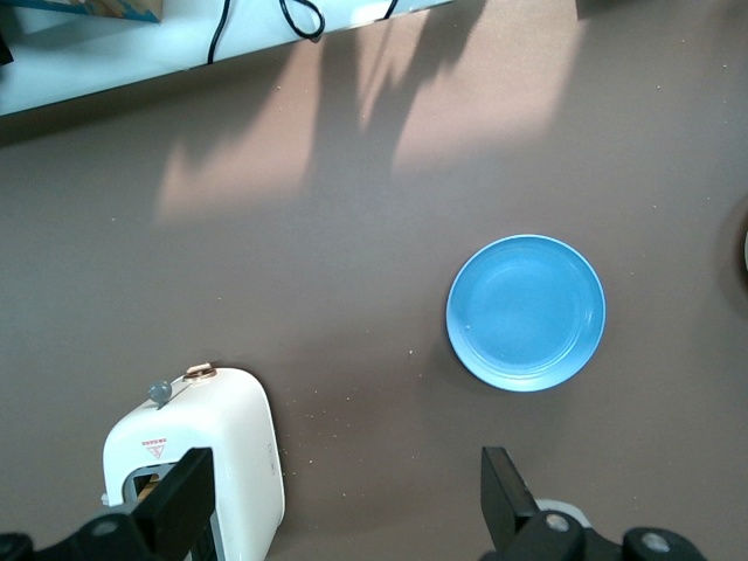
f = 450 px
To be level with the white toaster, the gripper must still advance 28.3 cm.
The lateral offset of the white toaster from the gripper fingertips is 15.7 cm to the left.
